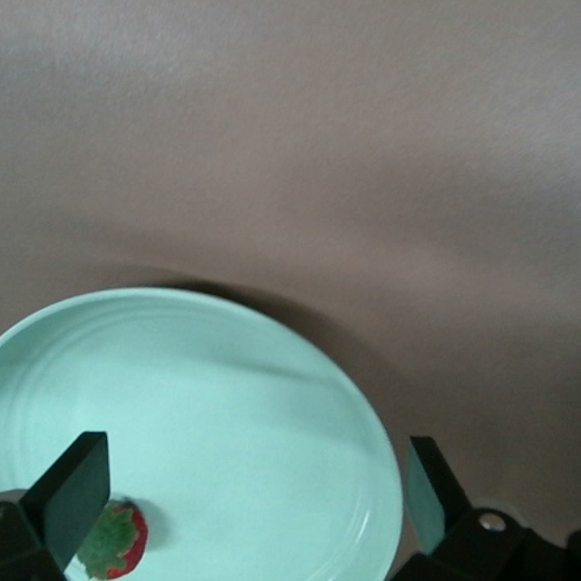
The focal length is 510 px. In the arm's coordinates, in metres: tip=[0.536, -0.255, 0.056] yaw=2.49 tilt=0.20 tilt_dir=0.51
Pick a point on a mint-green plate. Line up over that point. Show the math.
Mint-green plate: pixel (260, 413)
Where the gripper would land: (275, 383)
Error right in the picture ~ -0.007 m
Error up in the picture ~ -0.015 m
Picture right, in the arm's axes = (cos(yaw), sin(yaw)) = (cos(2.49), sin(2.49)) = (-0.795, 0.606)
Picture up, in the arm's axes = (-sin(yaw), cos(yaw)) = (-0.606, -0.795)
Move = error right * picture right + error up * picture up = -0.007 * (-0.795, 0.606) + (-0.015) * (-0.606, -0.795) = (0.015, 0.008) m
Goal = tip + move = (0.536, -0.255) + (0.015, 0.008) = (0.551, -0.247) m
Distance to move = sqrt(0.015**2 + 0.008**2) = 0.017 m
Lined up before moving (within 0.02 m)? 0.017 < 0.02, so yes
